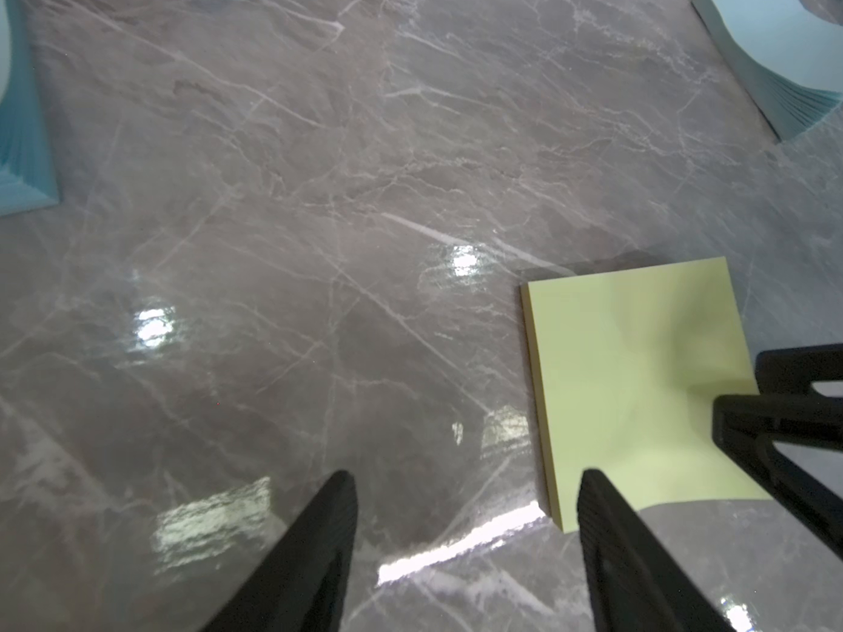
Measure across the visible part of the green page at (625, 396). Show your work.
Actual size ≈ 7.9 cm
Edges: (537, 408), (753, 380)
Size in pixels = √((753 - 537)² + (408 - 380)²) = 218 px
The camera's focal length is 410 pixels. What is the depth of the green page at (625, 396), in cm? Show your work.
Distance from the camera = focal length × actual size / size in pixels = 410 × 7.9 / 218 = 14.9 cm
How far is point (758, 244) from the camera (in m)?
0.181
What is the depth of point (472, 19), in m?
0.161
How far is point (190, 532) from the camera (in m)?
0.115
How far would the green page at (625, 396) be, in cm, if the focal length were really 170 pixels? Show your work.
Distance from the camera = focal length × actual size / size in pixels = 170 × 7.9 / 218 = 6.2 cm
